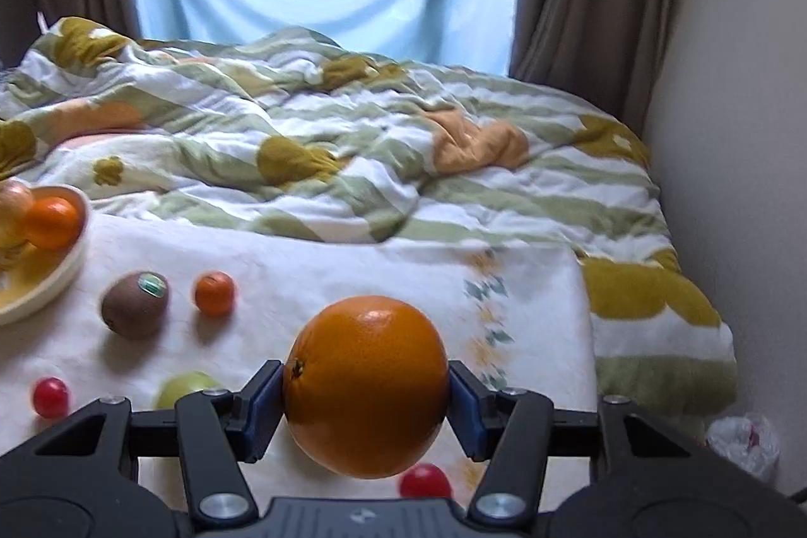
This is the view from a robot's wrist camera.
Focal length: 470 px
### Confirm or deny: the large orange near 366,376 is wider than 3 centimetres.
Yes

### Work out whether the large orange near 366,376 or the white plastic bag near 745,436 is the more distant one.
white plastic bag

